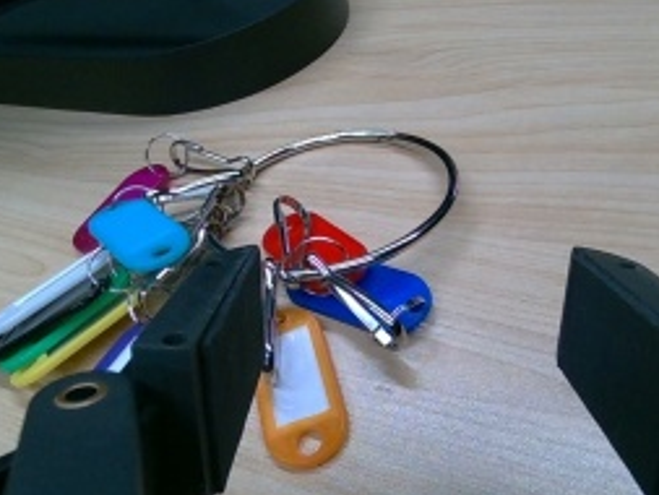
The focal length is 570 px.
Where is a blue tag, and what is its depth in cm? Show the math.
Pixel: (147, 240)
Opposite edges: (115, 258), (161, 212)
Span in the image = √((161 − 115)² + (258 − 212)²) = 65 px
Real span ≈ 2.1 cm
Distance from the camera = focal length × real span / span in the image = 570 × 2.1 / 65 = 18.4 cm
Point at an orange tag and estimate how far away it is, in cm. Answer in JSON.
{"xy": [300, 402], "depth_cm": 14.5}
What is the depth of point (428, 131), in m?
0.219
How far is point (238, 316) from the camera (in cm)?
8.7
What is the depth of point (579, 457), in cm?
12.8
